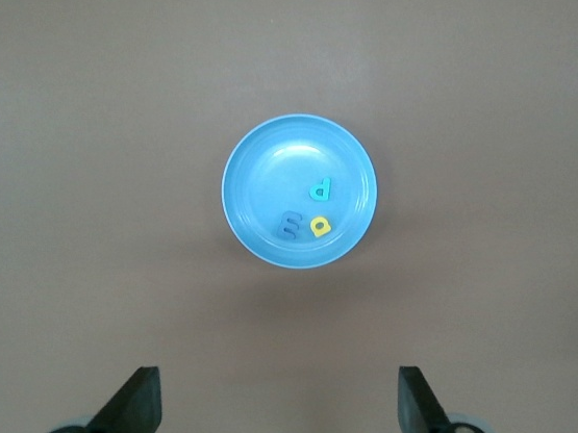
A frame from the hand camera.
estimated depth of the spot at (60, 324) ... 58.6 centimetres
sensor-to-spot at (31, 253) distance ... 56.9 centimetres
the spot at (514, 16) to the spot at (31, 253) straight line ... 71.1 centimetres
